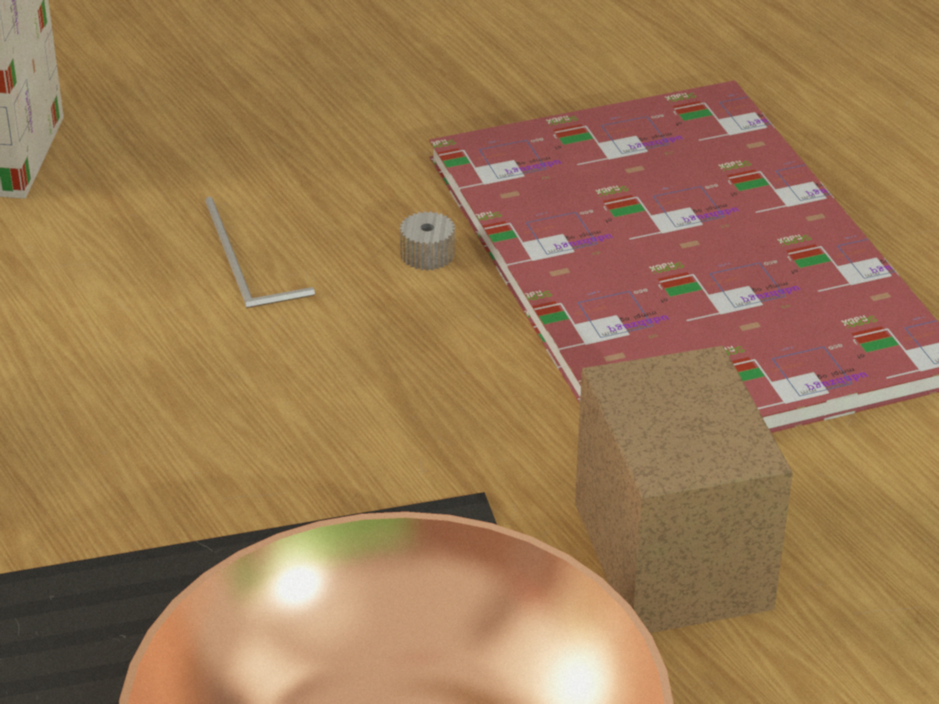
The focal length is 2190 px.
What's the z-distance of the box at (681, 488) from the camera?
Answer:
0.773m
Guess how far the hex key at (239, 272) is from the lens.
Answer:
0.981m
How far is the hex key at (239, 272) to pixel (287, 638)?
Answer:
0.242m
